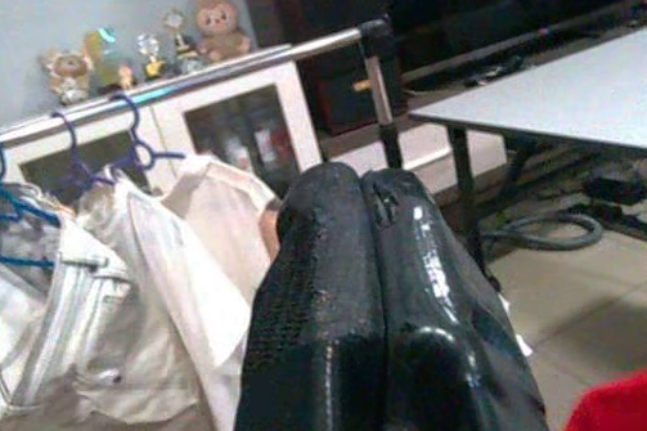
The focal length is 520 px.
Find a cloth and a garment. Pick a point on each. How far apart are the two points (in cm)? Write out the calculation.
Cloth: pixel (603, 427), depth ~ 22.2 cm
Garment: pixel (218, 198), depth ~ 65.1 cm
Difference across the image ~ 24.9 cm
Depth difference = 65.1 - 22.2 = 42.9 cm
Total distance = sqrt(difference across the image**2 + depth difference**2) = sqrt(24.9**2 + 42.9**2) = 49.6 cm
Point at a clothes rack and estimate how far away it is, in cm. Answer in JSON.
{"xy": [376, 31], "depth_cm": 81.6}
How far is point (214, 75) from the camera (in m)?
0.73
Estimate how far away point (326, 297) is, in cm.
6.2
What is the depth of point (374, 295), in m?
0.06
